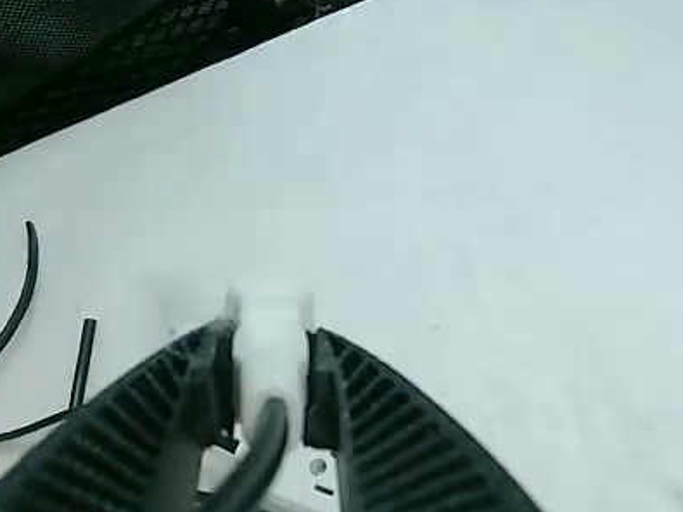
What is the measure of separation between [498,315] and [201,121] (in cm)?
19.7

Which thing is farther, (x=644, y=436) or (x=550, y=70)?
(x=550, y=70)

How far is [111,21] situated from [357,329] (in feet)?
1.66

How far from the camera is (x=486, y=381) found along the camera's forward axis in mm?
270

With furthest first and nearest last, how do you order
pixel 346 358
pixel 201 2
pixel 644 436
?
1. pixel 201 2
2. pixel 644 436
3. pixel 346 358

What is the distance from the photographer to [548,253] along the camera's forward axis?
29.4 cm

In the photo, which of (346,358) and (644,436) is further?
(644,436)

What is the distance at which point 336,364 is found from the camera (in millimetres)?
123

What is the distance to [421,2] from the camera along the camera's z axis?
16.10 inches

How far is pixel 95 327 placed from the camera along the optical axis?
335mm

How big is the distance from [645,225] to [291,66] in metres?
0.20

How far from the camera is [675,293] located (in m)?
0.27

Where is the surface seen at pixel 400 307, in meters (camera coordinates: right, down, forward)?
(0.022, 0.019, 0.298)

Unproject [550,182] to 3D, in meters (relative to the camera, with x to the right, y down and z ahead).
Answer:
(0.083, -0.029, 0.314)

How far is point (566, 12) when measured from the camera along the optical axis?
37.1 centimetres

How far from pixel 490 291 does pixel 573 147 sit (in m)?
0.07

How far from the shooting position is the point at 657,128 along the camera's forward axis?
0.32 m
